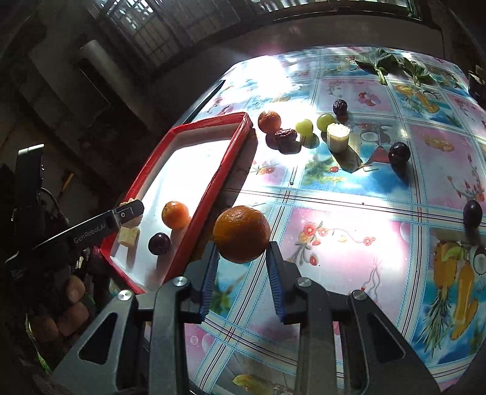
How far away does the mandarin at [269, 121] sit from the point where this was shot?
I'd say 24.3 cm.
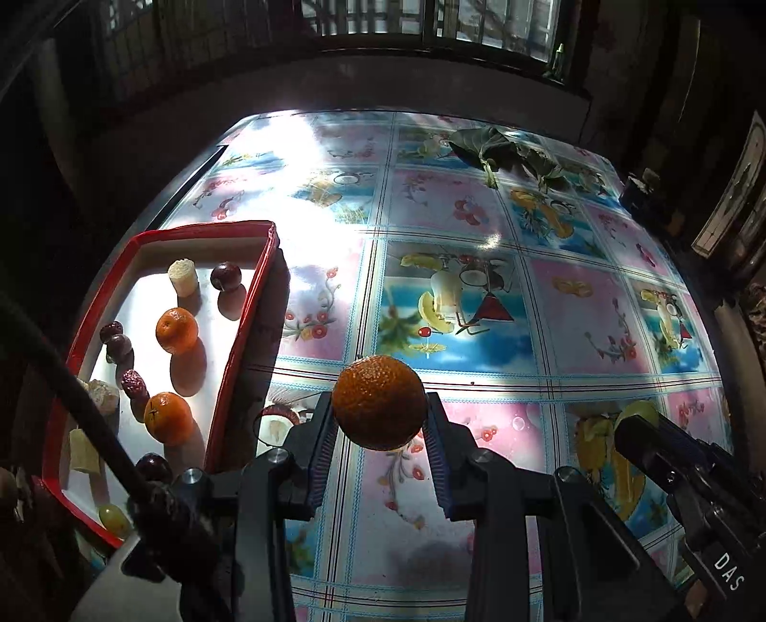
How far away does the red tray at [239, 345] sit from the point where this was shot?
I'd say 18.2 cm.
